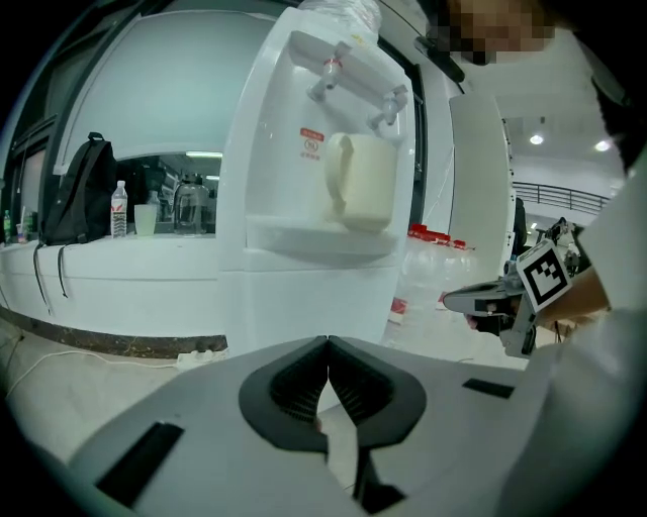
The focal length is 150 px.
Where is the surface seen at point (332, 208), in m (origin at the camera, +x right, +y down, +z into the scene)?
(0.006, -0.049, 0.141)

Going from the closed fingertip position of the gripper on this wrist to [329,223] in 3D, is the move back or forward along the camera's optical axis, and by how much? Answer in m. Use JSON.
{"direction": "forward", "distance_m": 0.034}

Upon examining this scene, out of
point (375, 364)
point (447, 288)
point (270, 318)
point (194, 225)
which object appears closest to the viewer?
point (375, 364)

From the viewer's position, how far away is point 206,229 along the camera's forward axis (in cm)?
48.2

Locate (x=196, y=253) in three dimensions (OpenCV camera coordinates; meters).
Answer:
(-0.342, -0.016, 0.336)

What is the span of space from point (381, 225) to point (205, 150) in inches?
33.63

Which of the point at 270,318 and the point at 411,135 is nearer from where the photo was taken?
the point at 270,318

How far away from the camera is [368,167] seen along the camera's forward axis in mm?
129

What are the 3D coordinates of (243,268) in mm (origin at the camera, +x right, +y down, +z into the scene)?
(-83, 8, 143)

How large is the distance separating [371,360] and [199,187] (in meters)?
0.658

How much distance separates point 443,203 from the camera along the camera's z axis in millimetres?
988

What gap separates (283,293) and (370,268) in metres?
0.134

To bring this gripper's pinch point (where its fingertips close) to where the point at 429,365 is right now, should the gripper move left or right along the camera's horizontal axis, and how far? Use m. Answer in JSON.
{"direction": "right", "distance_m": 0.044}

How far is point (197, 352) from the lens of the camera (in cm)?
35.0

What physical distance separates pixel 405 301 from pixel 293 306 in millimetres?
437

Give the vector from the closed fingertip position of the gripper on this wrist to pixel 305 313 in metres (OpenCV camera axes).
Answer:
(-0.034, 0.016, 0.081)

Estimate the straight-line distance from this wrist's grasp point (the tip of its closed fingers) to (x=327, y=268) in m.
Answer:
0.091

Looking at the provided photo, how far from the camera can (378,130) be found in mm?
218

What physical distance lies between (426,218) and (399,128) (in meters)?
1.154

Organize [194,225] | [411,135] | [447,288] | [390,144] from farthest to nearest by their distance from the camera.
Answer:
[447,288], [194,225], [411,135], [390,144]

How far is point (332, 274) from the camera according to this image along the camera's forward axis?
0.196 meters

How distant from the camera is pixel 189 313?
34.4cm

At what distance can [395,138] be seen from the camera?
0.739ft

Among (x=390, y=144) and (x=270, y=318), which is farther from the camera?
(x=270, y=318)

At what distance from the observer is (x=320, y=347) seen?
93 millimetres
